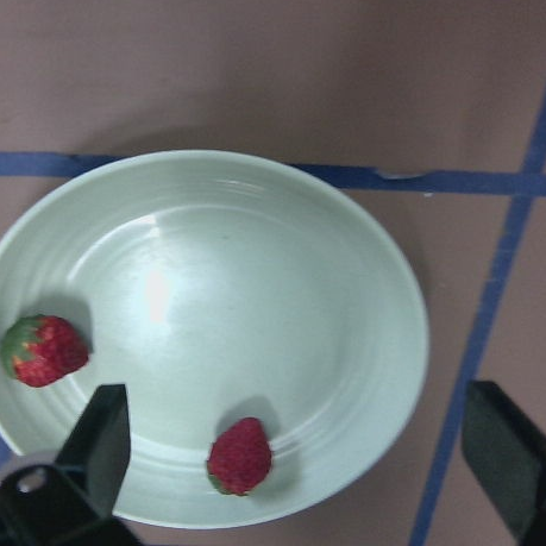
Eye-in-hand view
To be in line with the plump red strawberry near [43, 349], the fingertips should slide 10cm to the left.
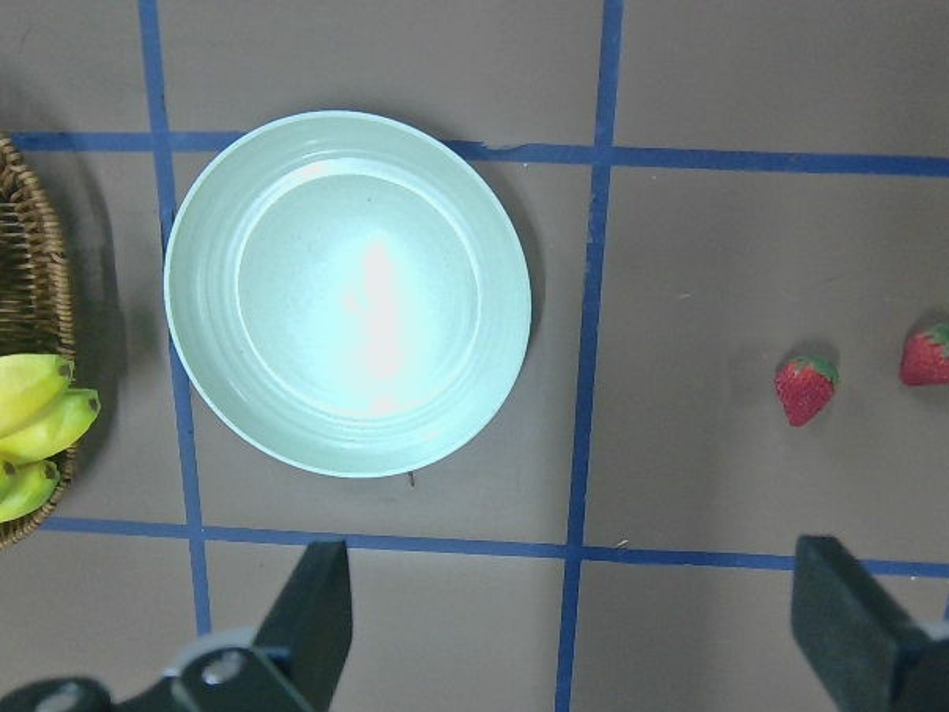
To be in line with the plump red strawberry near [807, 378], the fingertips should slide 14cm to the right.
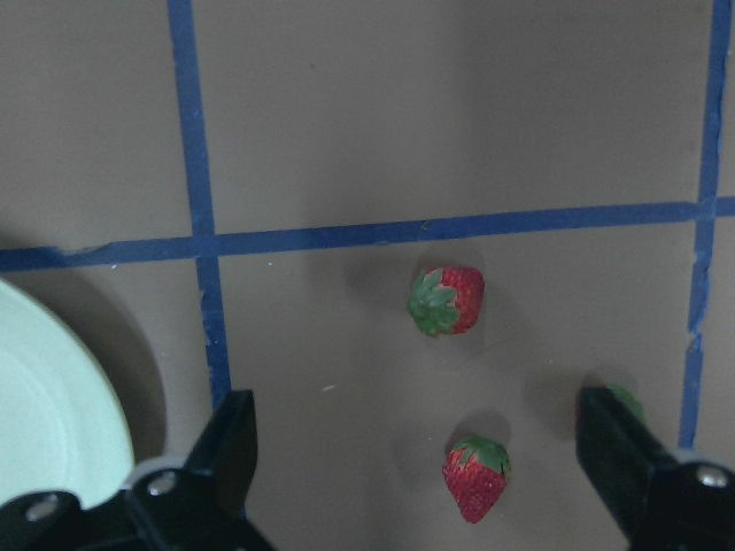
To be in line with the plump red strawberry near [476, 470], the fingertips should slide 3cm to the right.
